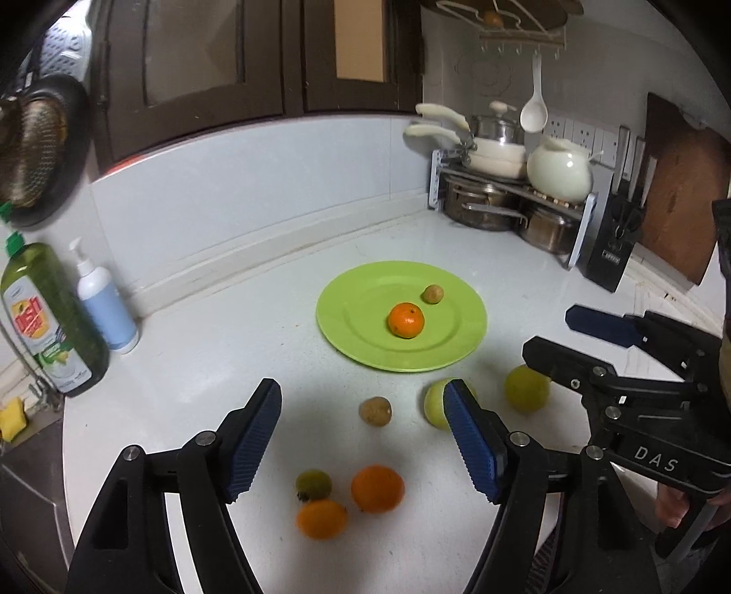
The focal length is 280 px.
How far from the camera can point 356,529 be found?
17.2 cm

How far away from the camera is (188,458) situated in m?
0.063

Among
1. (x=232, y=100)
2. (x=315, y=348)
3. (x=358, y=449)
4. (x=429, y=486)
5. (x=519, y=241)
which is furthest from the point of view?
(x=519, y=241)

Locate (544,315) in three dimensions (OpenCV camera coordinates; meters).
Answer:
(0.281, 0.008, 0.368)

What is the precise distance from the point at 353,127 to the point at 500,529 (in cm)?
59.9

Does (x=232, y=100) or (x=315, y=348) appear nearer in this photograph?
(x=315, y=348)

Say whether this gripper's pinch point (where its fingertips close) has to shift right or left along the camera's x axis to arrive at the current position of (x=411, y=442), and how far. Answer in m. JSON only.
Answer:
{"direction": "right", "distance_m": 0.045}

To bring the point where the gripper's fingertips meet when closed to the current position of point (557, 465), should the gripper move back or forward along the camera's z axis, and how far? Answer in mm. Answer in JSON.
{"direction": "back", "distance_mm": 69}

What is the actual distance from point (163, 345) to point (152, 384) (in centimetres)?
7.2

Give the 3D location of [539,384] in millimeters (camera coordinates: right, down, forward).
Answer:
(170, 71, 224)

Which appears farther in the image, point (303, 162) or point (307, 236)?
point (307, 236)

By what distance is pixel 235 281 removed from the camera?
0.450 m

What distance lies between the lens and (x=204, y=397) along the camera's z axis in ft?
0.880

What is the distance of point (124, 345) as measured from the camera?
304 millimetres

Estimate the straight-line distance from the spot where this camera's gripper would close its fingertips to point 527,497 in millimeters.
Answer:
92

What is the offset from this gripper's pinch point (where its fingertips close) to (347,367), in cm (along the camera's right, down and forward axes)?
(-1.7, 2.8, 17.6)

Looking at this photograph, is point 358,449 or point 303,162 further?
point 303,162

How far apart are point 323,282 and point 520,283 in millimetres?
339

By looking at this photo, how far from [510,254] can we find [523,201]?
173 mm

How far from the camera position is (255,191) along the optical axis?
42.8cm

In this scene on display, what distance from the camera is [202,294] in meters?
0.423

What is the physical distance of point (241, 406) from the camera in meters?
0.263

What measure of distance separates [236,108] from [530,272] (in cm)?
62.7

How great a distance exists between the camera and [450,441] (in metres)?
0.233

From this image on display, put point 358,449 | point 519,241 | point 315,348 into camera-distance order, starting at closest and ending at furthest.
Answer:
1. point 358,449
2. point 315,348
3. point 519,241

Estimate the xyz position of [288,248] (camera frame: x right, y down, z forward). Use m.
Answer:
(-0.141, -0.119, 0.513)

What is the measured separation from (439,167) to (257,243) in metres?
0.469
